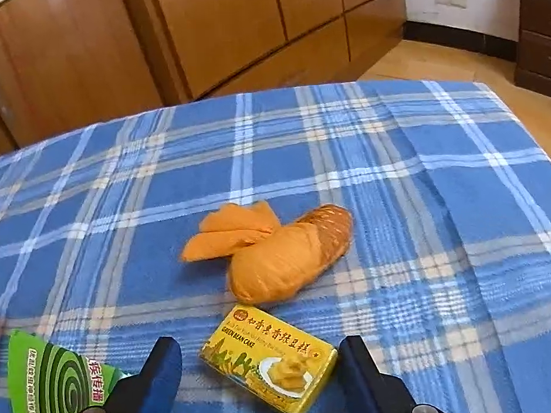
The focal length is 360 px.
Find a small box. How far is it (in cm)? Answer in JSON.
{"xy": [282, 365], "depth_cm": 11.2}
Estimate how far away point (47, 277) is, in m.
0.188
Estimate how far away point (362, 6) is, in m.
1.205
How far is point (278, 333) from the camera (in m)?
0.119
